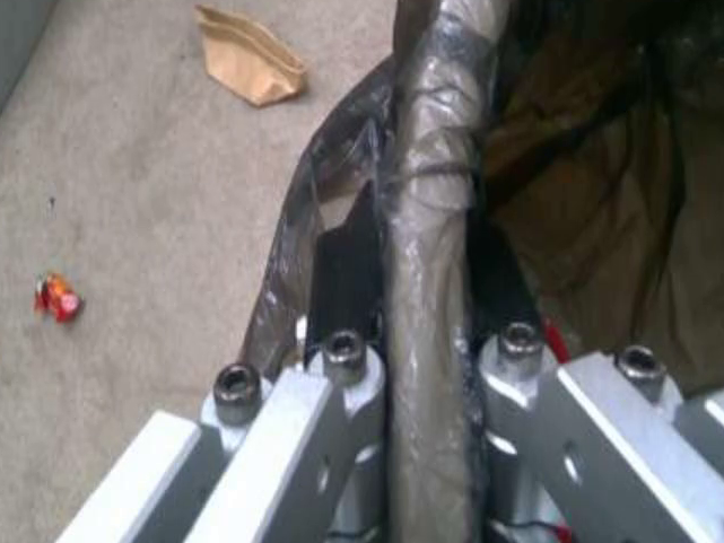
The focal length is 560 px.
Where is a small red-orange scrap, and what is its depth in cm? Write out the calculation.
Position in the image: (58, 296)
Endpoints: (36, 287), (79, 309)
Apparent size = √((79 − 36)² + (309 − 287)²) = 48 px
Actual size ≈ 5.8 cm
Distance from the camera = focal length × actual size ÷ apparent size = 560 × 5.8 ÷ 48 = 67.7 cm
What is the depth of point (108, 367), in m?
0.61
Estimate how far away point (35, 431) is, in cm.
58.0
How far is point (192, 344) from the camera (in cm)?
61.8
